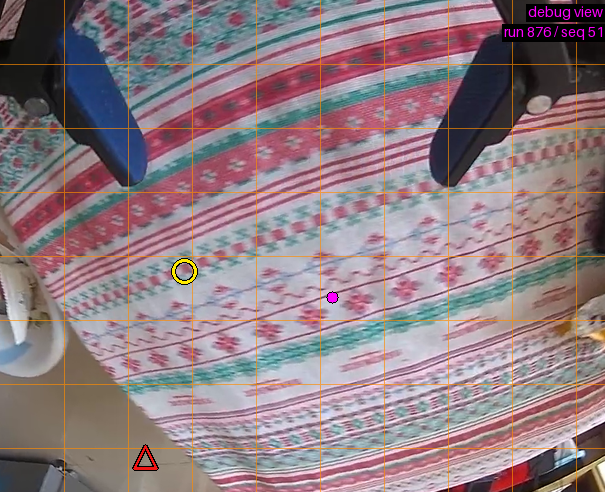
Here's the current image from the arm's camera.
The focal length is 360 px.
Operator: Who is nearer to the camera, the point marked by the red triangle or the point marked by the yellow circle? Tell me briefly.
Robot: The point marked by the yellow circle is closer.
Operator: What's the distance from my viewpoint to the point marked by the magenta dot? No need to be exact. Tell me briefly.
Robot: The point marked by the magenta dot sits about 0.20 m away.
